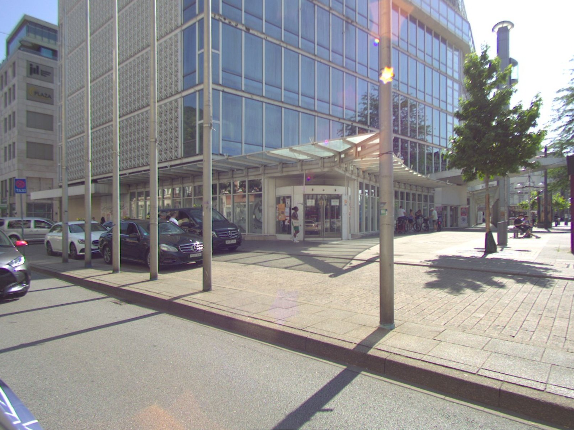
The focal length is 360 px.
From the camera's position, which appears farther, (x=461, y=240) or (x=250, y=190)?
(x=250, y=190)

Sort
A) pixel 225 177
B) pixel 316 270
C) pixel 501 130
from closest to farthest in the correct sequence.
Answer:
pixel 316 270
pixel 501 130
pixel 225 177

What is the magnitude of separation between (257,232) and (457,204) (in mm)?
25218

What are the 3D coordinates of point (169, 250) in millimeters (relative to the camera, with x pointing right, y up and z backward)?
(-3254, -965, -9945)

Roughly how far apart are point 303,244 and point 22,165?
50.8 metres

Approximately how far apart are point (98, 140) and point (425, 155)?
1250 inches

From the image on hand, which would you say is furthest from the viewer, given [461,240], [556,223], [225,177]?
[556,223]

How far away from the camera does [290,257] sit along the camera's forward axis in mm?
12294

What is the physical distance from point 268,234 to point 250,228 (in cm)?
146

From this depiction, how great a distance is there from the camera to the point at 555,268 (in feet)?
28.1

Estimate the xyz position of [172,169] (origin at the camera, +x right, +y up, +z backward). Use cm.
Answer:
(-667, 260, -2079)

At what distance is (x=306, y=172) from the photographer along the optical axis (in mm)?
17558

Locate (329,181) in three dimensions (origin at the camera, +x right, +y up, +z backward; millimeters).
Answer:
(2420, 1856, -20226)

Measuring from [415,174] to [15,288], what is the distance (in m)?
22.1

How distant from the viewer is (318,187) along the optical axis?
17.9 metres

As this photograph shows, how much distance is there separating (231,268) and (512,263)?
7.65 meters

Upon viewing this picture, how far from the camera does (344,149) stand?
592 inches

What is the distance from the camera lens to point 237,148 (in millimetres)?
23090

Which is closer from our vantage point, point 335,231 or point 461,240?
point 461,240

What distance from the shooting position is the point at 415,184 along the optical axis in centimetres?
2886

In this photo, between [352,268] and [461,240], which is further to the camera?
[461,240]

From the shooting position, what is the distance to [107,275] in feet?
30.3

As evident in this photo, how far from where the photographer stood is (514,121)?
1177 centimetres
